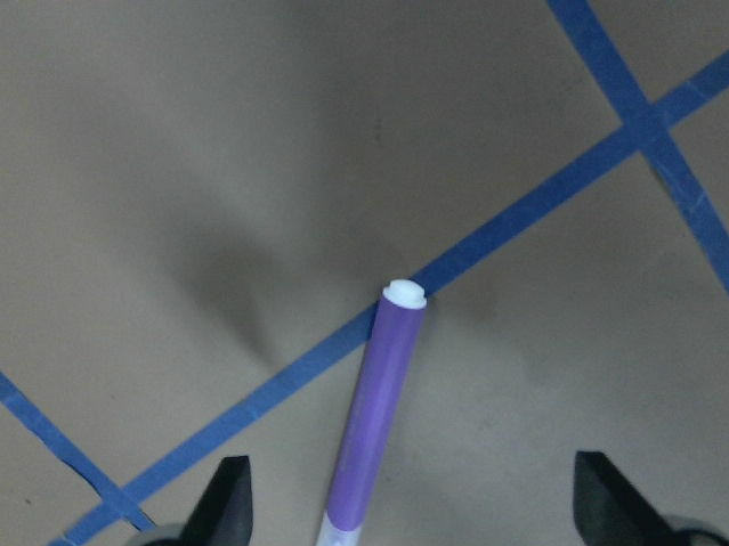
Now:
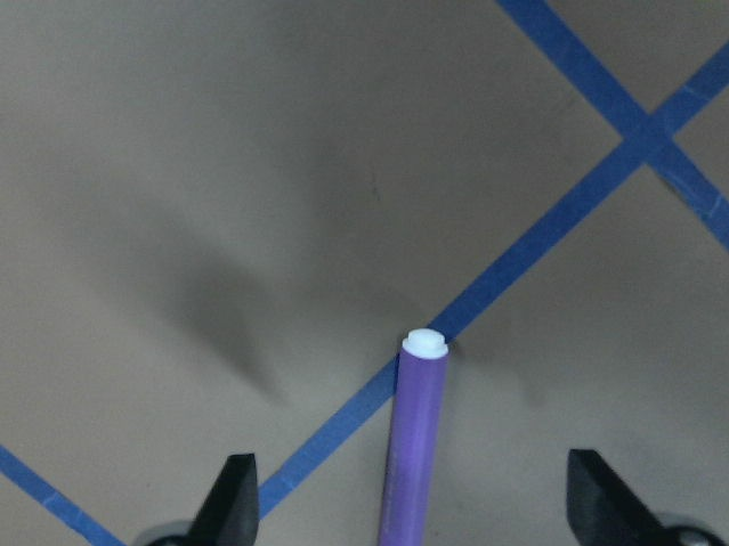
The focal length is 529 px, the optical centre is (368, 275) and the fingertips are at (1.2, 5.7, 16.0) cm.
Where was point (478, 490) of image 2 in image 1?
[434, 443]
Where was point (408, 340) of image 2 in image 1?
[390, 288]
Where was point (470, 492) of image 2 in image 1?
[426, 444]
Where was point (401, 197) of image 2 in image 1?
[402, 147]
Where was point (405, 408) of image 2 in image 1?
[377, 354]
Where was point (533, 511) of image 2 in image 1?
[482, 469]
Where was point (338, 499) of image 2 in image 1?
[299, 433]
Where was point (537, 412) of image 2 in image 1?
[501, 375]
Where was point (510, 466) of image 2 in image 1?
[467, 423]
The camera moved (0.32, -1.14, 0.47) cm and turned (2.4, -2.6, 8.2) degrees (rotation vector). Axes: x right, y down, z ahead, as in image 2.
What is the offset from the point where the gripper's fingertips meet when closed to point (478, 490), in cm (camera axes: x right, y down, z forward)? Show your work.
Same point in image 1: (434, 443)
Lens distortion: small
Without the rotation = (434, 443) rotated by (-2.4, 2.6, -8.2) degrees = (485, 456)
Parallax in y = 456 − 490 = -34 px
Pixels from centre = 456 − 275 = 181 px
Depth = (focal length × move down − pixels from centre × move ahead) / parallax = (529 × (-1.14) − 181 × 0.47) / (-34) = (-603.06 − 85.07) / (-34) = -688.13 / (-34) = 20.2 cm
Right of the camera = (x − centre x) × depth / focal length = (478 − 368) × 20.2 / 529 = 4.2 cm
Down from the camera = (y − centre y) × depth / focal length = (490 − 275) × 20.2 / 529 = 8.2 cm
Offset = (right, down, depth) − fingertips = (4.2, 8.2, 20.2) − (1.2, 5.7, 16.0) = (3.0, 2.5, 4.2) cm
Between the fingers? no
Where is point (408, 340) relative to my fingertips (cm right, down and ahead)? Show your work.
Same point in image 1: (390, 288)
Lens distortion: small
Without the rotation = (390, 288) rotated by (-2.4, 2.6, -8.2) degrees = (417, 305)
Parallax in y = 305 − 340 = -35 px
Pixels from centre = 305 − 275 = 30 px
Depth = (focal length × move down − pixels from centre × move ahead) / parallax = (529 × (-1.14) − 30 × 0.47) / (-35) = (-603.06 − 14.1) / (-35) = -617.16 / (-35) = 17.6 cm
Right of the camera = (x − centre x) × depth / focal length = (408 − 368) × 17.6 / 529 = 1.3 cm
Down from the camera = (y − centre y) × depth / focal length = (340 − 275) × 17.6 / 529 = 2.2 cm
Offset = (right, down, depth) − fingertips = (1.3, 2.2, 17.6) − (1.2, 5.7, 16.0) = (0.1, -3.5, 1.6) cm
Between the fingers? no
